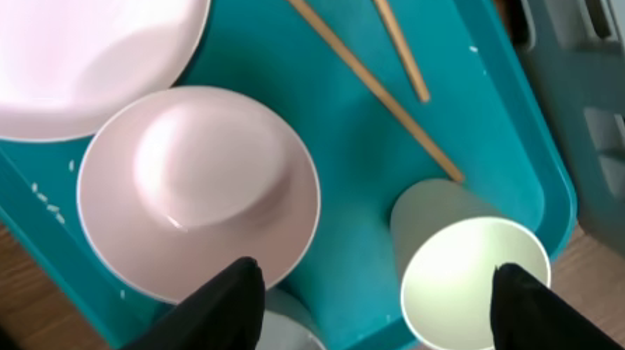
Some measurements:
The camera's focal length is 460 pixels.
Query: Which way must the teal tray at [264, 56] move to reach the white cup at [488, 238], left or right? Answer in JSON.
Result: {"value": "right"}
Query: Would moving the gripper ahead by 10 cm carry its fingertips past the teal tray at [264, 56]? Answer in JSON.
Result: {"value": false}
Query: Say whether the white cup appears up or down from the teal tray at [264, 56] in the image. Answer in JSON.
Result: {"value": "down"}
